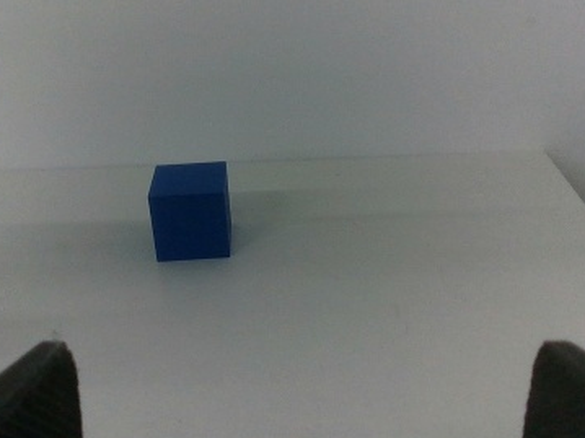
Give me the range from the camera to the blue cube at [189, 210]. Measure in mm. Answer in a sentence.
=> The depth of the blue cube at [189, 210] is 487 millimetres.
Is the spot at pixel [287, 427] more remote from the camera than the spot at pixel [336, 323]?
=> no
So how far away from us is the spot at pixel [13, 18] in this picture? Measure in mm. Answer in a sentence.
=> The depth at the spot at pixel [13, 18] is 606 millimetres.
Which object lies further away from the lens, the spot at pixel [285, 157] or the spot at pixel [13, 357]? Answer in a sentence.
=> Of the spot at pixel [285, 157] and the spot at pixel [13, 357], the one sitting further away is the spot at pixel [285, 157].
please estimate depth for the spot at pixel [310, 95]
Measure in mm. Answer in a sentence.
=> Measured from the camera, the spot at pixel [310, 95] is 640 millimetres away.
